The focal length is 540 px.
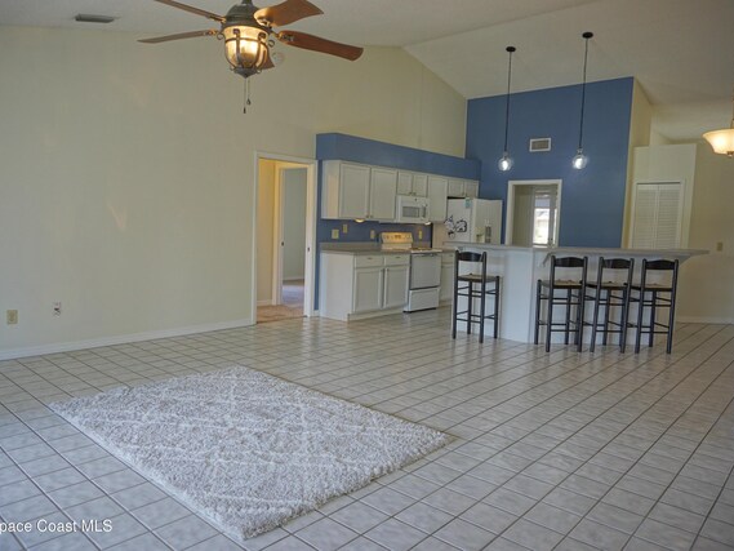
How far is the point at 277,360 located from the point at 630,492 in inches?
120

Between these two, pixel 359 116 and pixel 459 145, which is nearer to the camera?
pixel 359 116

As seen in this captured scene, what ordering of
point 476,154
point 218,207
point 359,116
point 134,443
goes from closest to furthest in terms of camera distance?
1. point 134,443
2. point 218,207
3. point 359,116
4. point 476,154

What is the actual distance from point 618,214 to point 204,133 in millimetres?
6071

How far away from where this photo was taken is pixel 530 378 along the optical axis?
15.2 feet

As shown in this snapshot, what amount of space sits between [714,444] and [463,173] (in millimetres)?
6500

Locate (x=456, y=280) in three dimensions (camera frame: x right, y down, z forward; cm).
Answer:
(102, 6, 629)

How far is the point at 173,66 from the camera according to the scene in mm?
5439

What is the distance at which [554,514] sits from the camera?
2.46 m

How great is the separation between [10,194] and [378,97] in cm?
502

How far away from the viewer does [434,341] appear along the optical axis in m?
6.00

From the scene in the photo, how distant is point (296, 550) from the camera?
211 centimetres

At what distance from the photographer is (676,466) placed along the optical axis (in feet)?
9.92

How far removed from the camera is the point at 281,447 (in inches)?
117

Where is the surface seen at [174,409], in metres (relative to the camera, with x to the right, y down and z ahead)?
(-1.24, 0.86, 3.48)

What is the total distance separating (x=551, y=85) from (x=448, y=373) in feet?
19.5

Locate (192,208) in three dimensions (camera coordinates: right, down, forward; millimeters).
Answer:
(-1861, -717, 5759)

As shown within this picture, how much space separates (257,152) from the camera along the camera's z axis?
6317 millimetres

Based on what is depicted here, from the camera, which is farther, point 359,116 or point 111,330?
point 359,116

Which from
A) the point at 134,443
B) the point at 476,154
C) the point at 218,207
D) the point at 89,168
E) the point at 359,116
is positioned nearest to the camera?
the point at 134,443

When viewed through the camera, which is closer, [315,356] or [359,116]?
[315,356]

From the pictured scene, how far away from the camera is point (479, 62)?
8435mm

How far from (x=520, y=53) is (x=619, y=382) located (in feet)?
17.4
